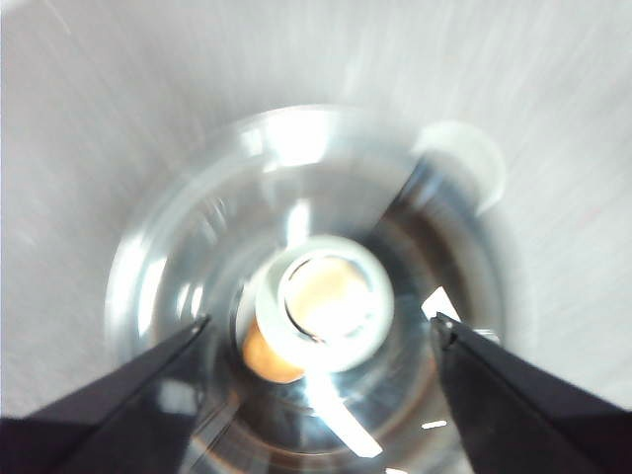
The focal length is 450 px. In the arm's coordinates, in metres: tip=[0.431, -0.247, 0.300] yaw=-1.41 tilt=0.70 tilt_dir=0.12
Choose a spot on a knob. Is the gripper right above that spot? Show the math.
Knob: at (322, 315)
Going straight down, the gripper lands at: (316, 357)
Error right in the picture ≈ 0.002 m
Error up in the picture ≈ 0.019 m
Picture right, in the arm's axes = (cos(yaw), sin(yaw)) = (cos(-1.41), sin(-1.41)) = (0.160, -0.987)
Picture up, in the arm's axes = (-sin(yaw), cos(yaw)) = (0.987, 0.160)
Move = error right · picture right + error up · picture up = 0.002 · (0.160, -0.987) + 0.019 · (0.987, 0.160) = (0.019, 0.001) m
New position = tip + move = (0.431, -0.247) + (0.019, 0.001) = (0.450, -0.246) m
Distance to move = √(0.019² + 0.001²) = 0.019 m
Lined up (within 0.02 m)? 0.019 < 0.02, so yes
